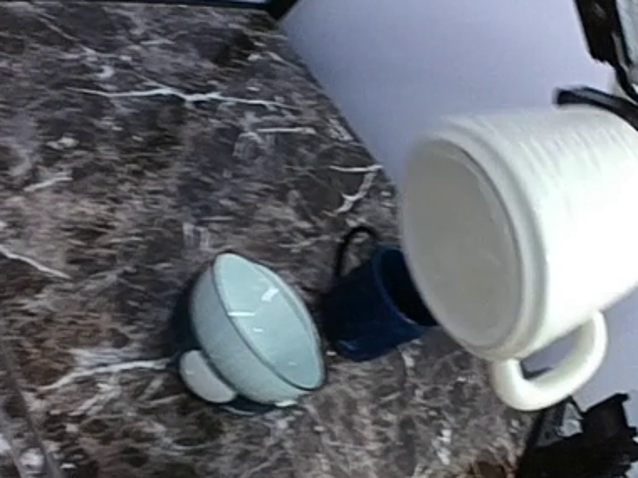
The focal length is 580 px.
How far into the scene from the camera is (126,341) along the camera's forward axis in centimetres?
39.3

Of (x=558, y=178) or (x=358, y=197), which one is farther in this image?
(x=358, y=197)

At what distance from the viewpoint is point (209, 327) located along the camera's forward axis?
1.148ft

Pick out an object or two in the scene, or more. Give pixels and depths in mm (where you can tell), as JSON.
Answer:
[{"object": "bowl", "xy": [252, 332]}, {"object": "mug", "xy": [538, 228], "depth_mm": 192}]

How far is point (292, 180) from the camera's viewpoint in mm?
639

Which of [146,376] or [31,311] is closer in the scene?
[31,311]

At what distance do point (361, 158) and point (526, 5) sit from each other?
1.030ft

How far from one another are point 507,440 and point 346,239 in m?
0.315

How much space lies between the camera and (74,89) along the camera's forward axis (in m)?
0.479

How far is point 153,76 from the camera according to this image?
1.853ft

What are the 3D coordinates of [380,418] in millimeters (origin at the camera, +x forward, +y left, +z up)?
(525, -55, -170)

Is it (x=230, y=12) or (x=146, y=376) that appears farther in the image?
(x=230, y=12)

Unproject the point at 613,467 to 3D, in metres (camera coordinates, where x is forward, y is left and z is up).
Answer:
(0.555, -0.324, -0.263)

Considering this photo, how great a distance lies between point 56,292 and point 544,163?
32.4 cm

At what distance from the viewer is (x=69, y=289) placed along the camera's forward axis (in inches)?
15.01

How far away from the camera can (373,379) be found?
55.1 centimetres

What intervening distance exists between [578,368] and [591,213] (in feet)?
0.296

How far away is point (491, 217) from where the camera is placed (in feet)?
0.667
